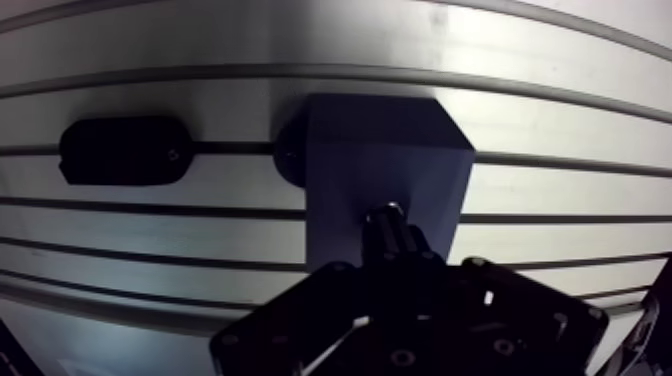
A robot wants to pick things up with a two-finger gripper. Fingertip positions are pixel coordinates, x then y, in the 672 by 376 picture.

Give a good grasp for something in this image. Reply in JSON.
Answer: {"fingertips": [[85, 102], [109, 193]]}

